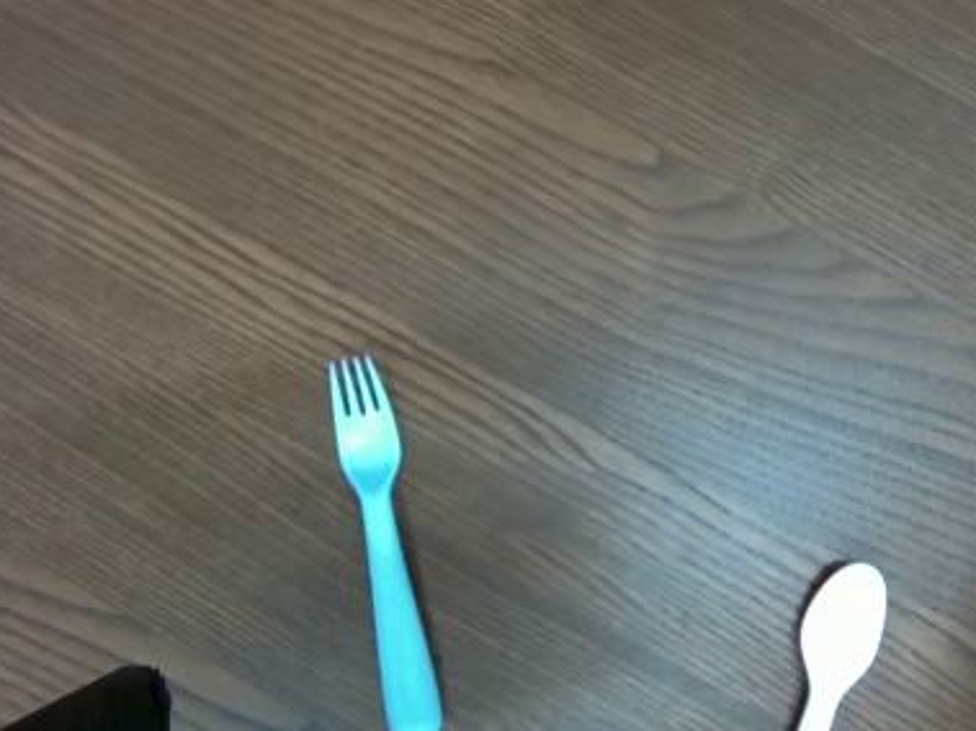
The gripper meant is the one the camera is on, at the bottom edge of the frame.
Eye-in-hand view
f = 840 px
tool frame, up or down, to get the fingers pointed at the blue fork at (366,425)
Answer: down
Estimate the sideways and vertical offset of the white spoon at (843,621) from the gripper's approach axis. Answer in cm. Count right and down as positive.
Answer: [10.7, 15.8]
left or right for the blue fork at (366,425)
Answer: left
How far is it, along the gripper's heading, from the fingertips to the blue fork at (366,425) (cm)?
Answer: 23.5
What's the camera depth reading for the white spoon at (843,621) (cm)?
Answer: 34.7
